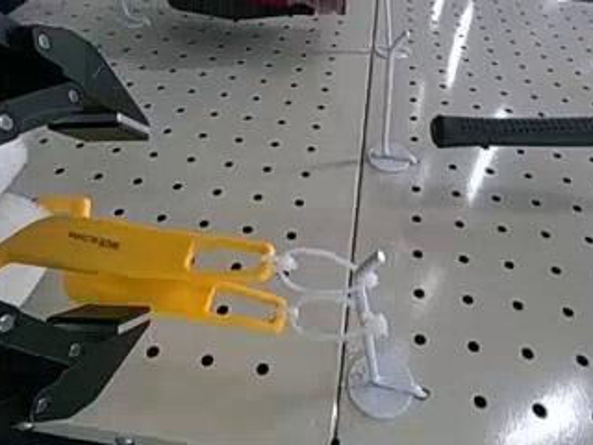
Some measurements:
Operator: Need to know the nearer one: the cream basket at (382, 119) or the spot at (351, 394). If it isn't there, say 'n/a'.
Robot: n/a
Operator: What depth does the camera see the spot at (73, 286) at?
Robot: about 6.7 inches
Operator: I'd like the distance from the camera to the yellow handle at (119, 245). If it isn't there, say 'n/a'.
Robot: about 6.0 inches
